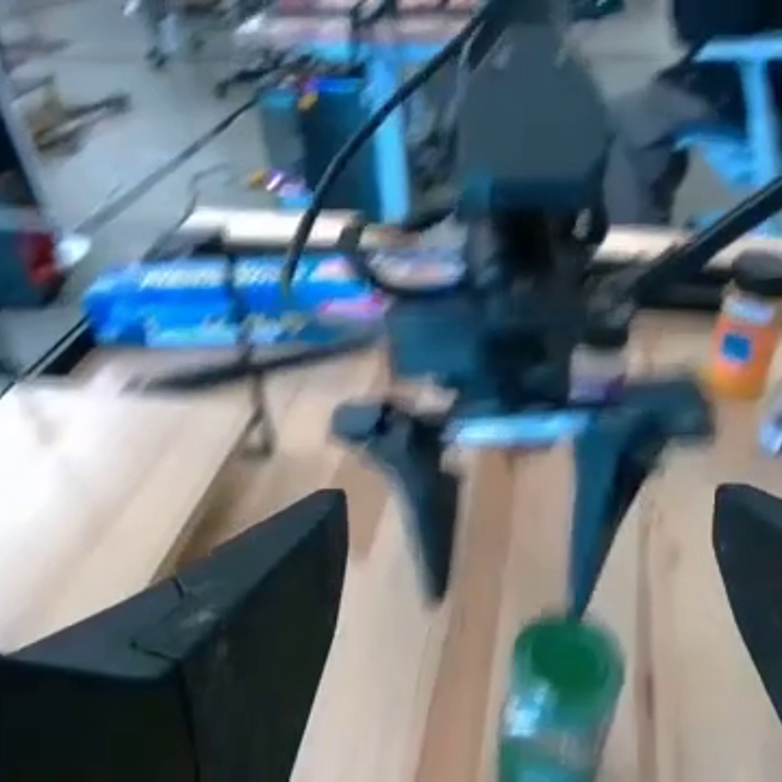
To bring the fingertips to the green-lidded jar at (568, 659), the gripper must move 3.2 centimetres right, 13.4 centimetres down and 12.5 centimetres forward.
